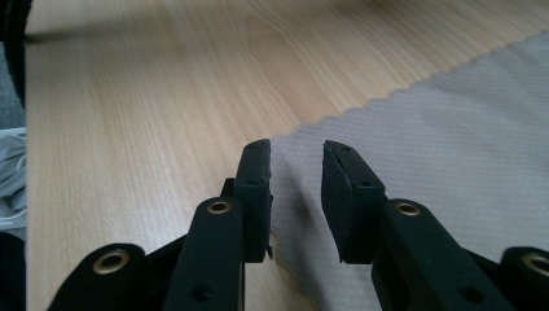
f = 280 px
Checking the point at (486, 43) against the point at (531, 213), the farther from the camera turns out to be the point at (486, 43).
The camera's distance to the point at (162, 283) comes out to six centimetres.
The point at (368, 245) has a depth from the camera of eight centimetres.
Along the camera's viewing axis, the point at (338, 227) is eight centimetres out.
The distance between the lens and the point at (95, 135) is fourteen centimetres.
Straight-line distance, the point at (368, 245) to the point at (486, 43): sixteen centimetres.
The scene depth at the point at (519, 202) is twelve centimetres.
